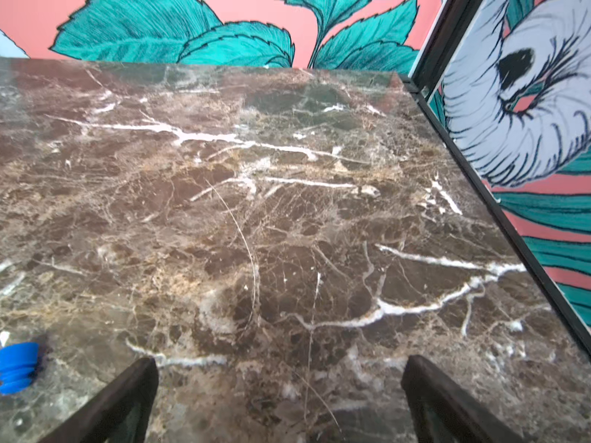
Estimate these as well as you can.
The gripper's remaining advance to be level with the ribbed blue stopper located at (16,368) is 20mm.
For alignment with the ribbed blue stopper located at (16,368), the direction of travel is left.
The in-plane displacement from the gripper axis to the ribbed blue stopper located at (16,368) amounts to 134mm left and 29mm down.
